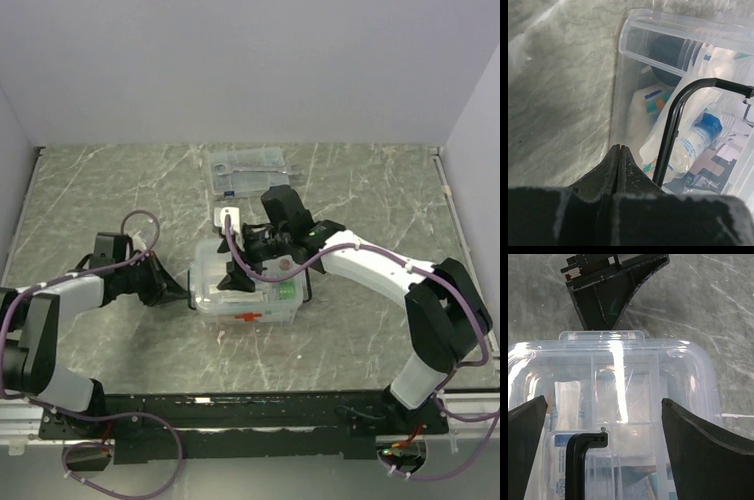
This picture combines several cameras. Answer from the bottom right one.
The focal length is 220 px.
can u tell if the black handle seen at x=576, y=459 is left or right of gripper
left

